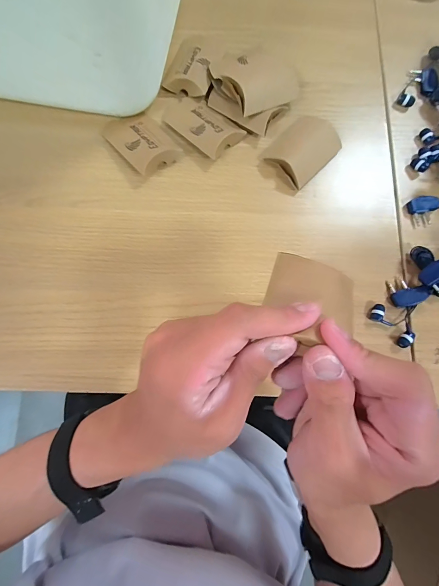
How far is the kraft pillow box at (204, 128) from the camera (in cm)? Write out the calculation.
Edges: (172, 101), (234, 145)
Real span ≈ 9.0 cm
Span in pixels = √((234 − 172)² + (145 − 101)²) = 76 px
Focal length ≈ 300 px
Depth = focal length × real span / span in pixels = 300 × 9.0 / 76 = 35.5 cm
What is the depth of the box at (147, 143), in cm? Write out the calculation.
Edges: (115, 120), (160, 167)
Real span ≈ 7.6 cm
Span in pixels = √((160 − 115)² + (167 − 120)²) = 65 px
Depth = focal length × real span / span in pixels = 300 × 7.6 / 65 = 35.1 cm
